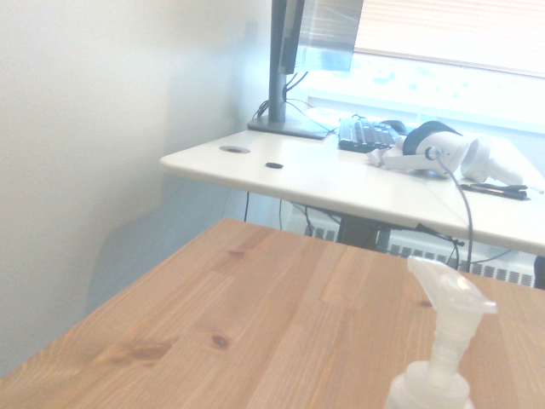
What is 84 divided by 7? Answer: 12
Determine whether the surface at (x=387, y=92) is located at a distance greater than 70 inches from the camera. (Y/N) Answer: Y.
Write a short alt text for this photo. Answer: A clear pump dispenser stands by a wooden tabletop, with a white desk and a window behind it.
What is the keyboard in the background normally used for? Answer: It is used for typing text and commands into a computer.
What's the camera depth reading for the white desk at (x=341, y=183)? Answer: 38.8 inches or so.
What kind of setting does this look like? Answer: It looks like an office or workspace beside a window with a blind.
